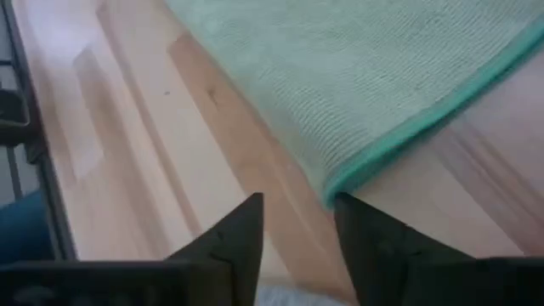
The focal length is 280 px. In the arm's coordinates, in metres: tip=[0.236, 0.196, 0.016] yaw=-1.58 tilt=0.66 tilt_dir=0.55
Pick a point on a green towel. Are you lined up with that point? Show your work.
Green towel: at (352, 70)
Going straight down, the gripper lands at: (320, 203)
Offset right in the image ≈ 0.019 m
Offset up in the image ≈ 0.064 m
Image right, in the arm's axes = (cos(yaw), sin(yaw)) = (cos(-1.58), sin(-1.58)) = (-0.009, -1.000)
Image up, in the arm's axes = (-sin(yaw), cos(yaw)) = (1.000, -0.009)
Move = offset right × image right + offset up × image up = 0.019 × (-0.009, -1.000) + 0.064 × (1.000, -0.009) = (0.064, -0.020) m
Target = tip + move = (0.236, 0.196) + (0.064, -0.020) = (0.300, 0.176) m
Length of the move = √(0.064² + (-0.020)²) = 0.067 m
Lined up (within 0.02 m)? 0.067 ≥ 0.02, so no
